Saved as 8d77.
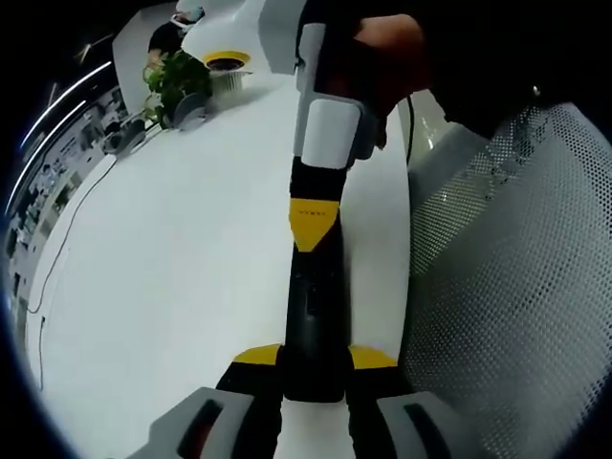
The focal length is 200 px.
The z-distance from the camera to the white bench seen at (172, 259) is 161 mm.
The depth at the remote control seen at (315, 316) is 115 mm.
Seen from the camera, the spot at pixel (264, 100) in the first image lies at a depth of 422 mm.
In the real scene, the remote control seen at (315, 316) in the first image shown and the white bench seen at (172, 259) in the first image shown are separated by 150 mm, point to point.
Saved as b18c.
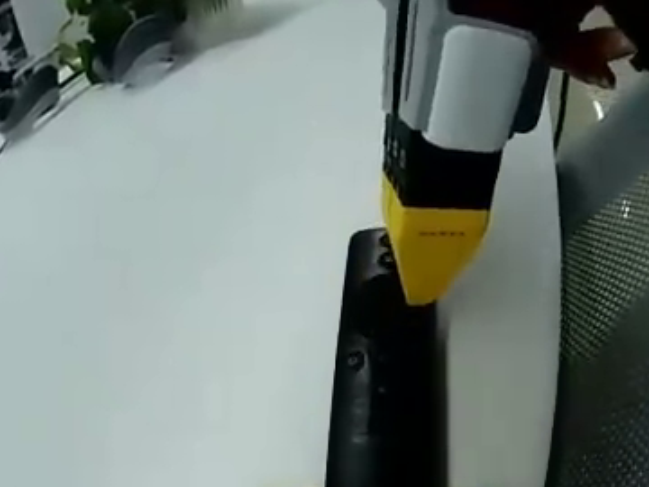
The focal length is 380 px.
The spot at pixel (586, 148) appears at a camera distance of 190 mm.
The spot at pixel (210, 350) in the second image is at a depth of 160 mm.
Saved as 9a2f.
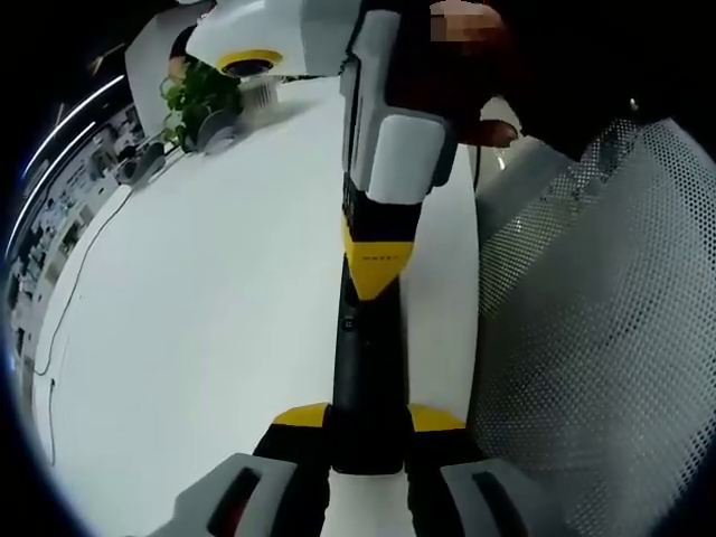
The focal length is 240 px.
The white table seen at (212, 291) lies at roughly 168 mm from the camera.
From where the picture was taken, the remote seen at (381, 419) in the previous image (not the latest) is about 107 mm away.
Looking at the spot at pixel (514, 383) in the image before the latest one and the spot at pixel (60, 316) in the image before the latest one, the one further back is the spot at pixel (60, 316) in the image before the latest one.
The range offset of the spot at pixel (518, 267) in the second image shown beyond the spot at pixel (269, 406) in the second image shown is 27 mm.
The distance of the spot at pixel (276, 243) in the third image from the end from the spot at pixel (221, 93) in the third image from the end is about 495 mm.
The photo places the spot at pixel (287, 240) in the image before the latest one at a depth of 197 mm.
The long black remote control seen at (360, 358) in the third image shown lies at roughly 127 mm from the camera.
